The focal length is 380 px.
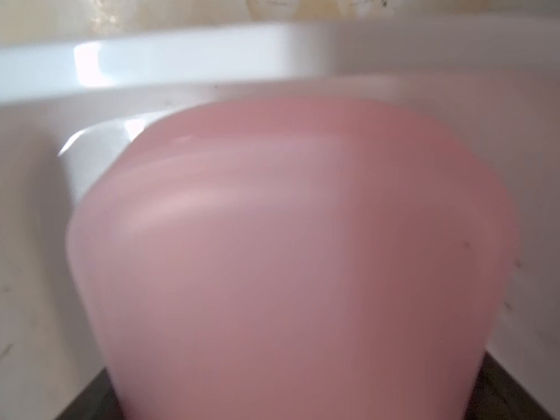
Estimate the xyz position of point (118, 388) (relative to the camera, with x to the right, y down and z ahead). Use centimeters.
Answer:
(-3.0, 3.1, 7.6)

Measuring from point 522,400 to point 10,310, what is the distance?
12.9 centimetres

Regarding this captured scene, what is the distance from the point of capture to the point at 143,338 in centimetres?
6.7

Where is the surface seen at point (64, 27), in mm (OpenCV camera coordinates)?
(-56, -44, 95)

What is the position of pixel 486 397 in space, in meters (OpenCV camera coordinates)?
(0.042, 0.035, 0.080)

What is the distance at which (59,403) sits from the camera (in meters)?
0.13

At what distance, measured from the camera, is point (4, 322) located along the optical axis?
0.11 meters

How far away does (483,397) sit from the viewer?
8.1 centimetres

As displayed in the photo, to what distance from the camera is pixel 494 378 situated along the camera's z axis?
81 mm

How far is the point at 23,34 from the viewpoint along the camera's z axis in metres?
0.10

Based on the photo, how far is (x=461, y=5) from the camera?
9.5 cm

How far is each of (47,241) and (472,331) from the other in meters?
0.11

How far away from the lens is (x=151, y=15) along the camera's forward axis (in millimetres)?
94

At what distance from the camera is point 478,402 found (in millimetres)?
83
